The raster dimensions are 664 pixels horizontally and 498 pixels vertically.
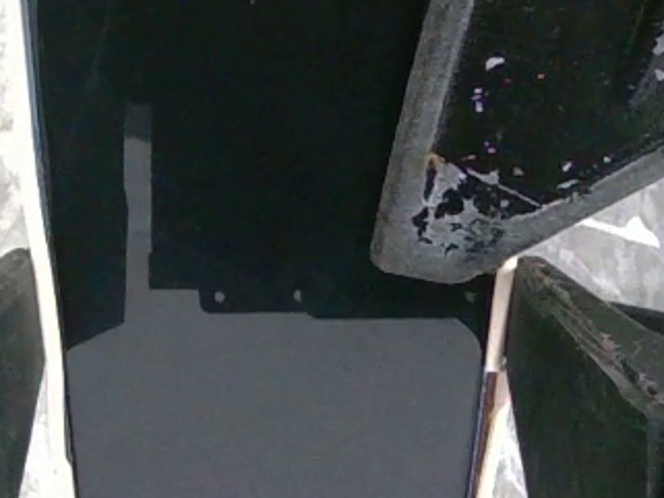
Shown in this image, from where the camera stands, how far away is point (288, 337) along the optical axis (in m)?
0.142

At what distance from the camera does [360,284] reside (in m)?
0.138

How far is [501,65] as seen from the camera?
0.096m

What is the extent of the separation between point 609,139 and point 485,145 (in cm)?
1.4

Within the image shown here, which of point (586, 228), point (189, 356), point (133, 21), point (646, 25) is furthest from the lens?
point (586, 228)

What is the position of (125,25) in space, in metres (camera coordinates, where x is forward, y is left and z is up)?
(0.120, 0.028, 0.031)

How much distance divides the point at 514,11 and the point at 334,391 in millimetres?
75

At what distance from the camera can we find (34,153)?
129 mm

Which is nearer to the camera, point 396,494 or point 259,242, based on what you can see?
point 259,242

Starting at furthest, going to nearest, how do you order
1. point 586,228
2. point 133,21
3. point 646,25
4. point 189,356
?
point 586,228 > point 189,356 > point 133,21 > point 646,25

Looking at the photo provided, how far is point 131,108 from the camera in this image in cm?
12.6

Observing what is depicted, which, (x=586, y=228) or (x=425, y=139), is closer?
(x=425, y=139)

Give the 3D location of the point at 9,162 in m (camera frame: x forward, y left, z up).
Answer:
(0.287, 0.105, 0.028)

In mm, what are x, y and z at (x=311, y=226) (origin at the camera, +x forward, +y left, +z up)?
(134, 3, 4)

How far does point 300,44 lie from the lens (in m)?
0.122

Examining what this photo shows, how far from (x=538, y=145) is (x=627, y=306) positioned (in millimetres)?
315

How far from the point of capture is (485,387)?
0.484 ft

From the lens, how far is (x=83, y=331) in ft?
0.463

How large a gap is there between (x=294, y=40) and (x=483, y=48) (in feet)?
0.113

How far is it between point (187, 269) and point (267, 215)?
1.5 cm

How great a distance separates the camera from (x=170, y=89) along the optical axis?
124 mm

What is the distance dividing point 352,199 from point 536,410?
0.040m

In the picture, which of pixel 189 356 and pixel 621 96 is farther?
pixel 189 356
